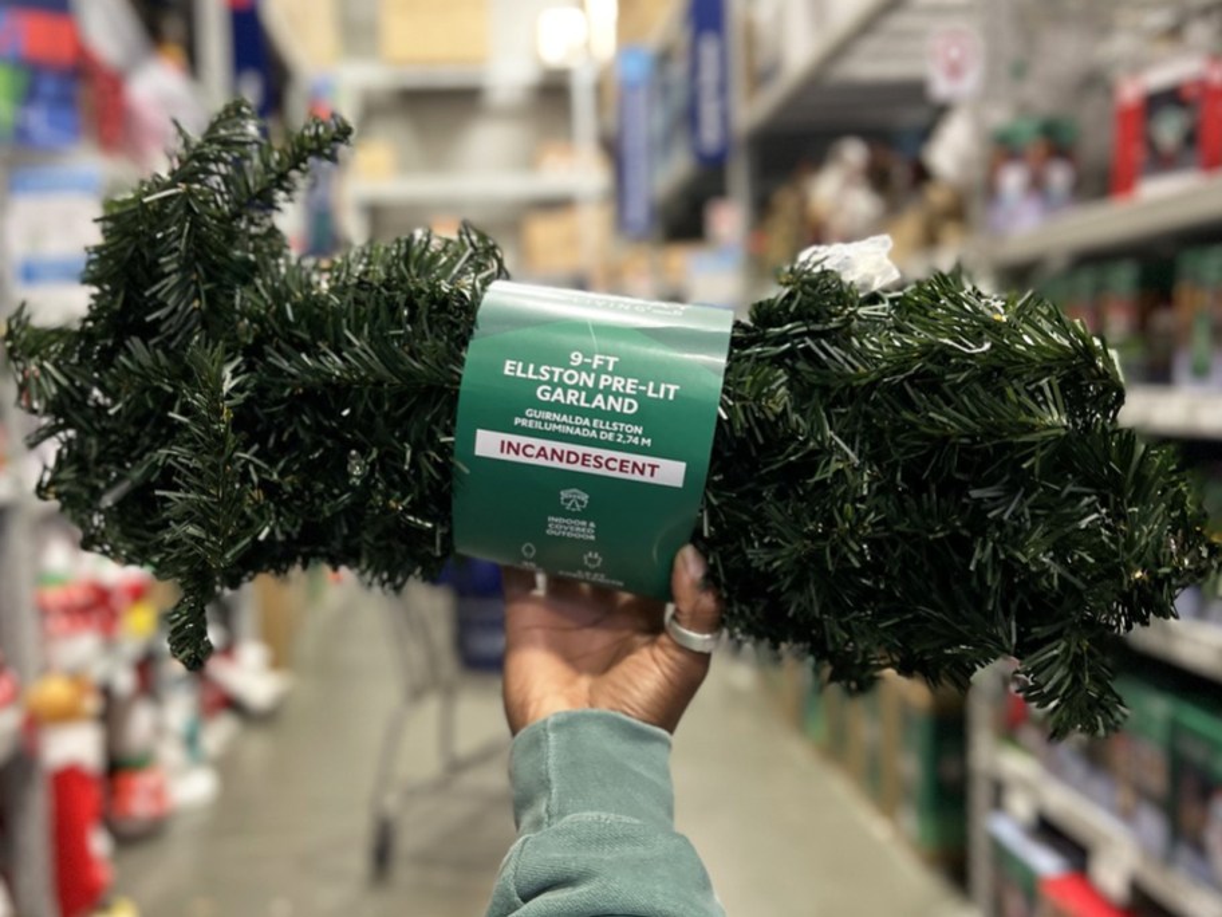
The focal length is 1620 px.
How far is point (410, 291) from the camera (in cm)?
80.5
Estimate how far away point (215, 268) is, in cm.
80.3
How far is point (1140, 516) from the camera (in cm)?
74.3
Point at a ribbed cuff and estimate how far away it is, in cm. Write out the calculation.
Location: (590, 770)
Endpoints: (509, 771), (669, 768)
Size in the image = √((669 - 509)² + (771 - 768)²) = 160 px
Real size ≈ 8.0 cm
Depth = focal length · real size / size in the image = 1620 · 8.0 / 160 = 81.0 cm
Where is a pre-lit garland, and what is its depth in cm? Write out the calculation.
Location: (812, 451)
Endpoints: (15, 338), (1206, 544)
Size in the image = √((1206 - 15)² + (544 - 338)²) = 1209 px
Real size ≈ 58.7 cm
Depth = focal length · real size / size in the image = 1620 · 58.7 / 1209 = 78.7 cm
